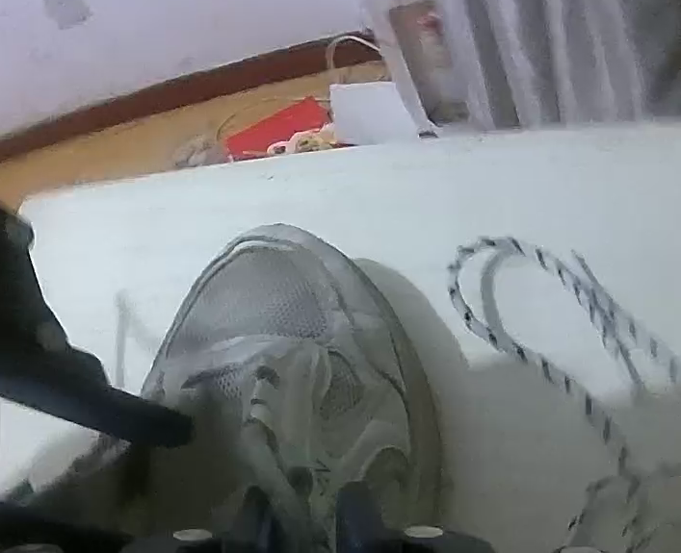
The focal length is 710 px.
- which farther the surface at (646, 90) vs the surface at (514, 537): the surface at (646, 90)
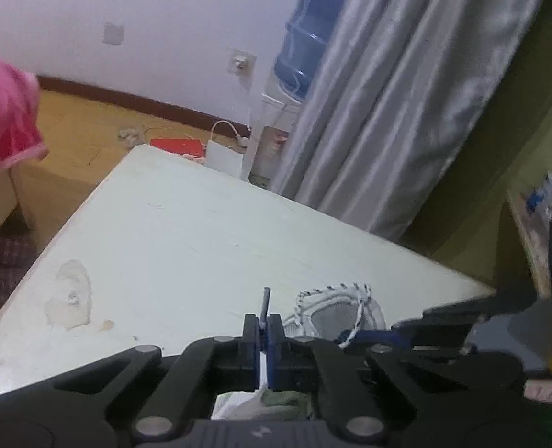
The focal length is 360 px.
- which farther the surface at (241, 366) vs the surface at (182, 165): the surface at (182, 165)
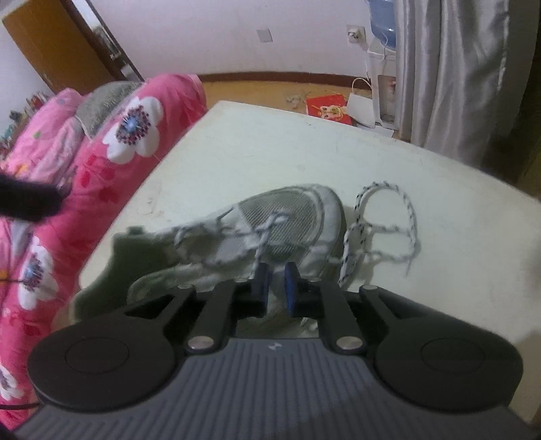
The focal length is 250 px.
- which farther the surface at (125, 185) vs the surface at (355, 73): the surface at (355, 73)
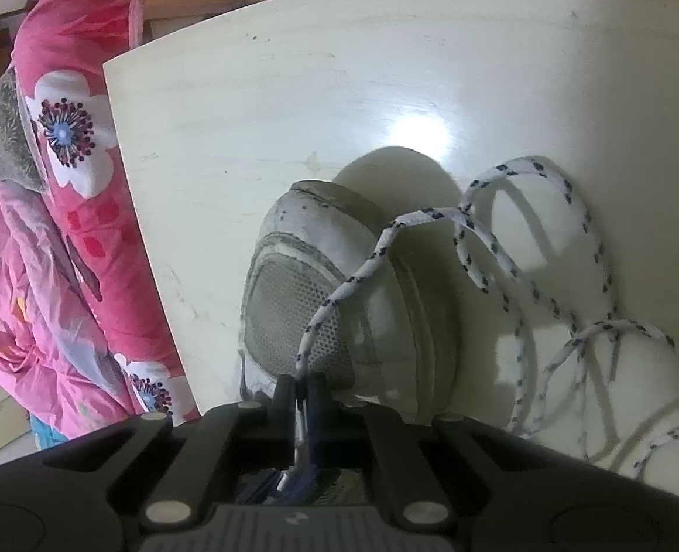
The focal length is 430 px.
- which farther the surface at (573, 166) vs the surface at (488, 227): the surface at (488, 227)
